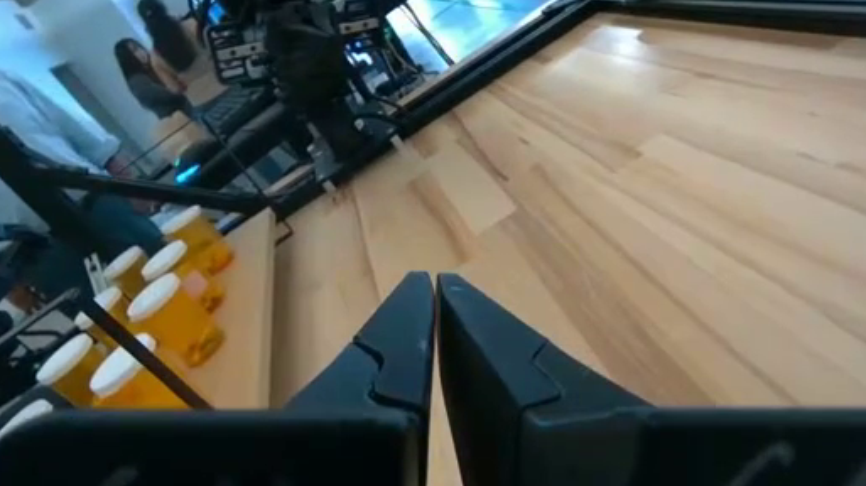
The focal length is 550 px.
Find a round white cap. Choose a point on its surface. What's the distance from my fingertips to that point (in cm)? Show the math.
Where the fingertips would meet: at (440, 293), depth ≈ 10.9 cm
Round white cap: at (156, 296), depth ≈ 40.5 cm
Ahead = object depth − fingertip depth = 40.5 − 10.9 = 29.6 cm
Right of the fingertips ≈ -18.2 cm
Down from the fingertips ≈ 5.3 cm
Straight-line distance = √(ahead² + right² + down²) = √(29.6² + (-18.2)² + 5.3²) = 35.1 cm
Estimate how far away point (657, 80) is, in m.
0.479
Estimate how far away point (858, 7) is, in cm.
37.3
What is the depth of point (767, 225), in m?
0.290
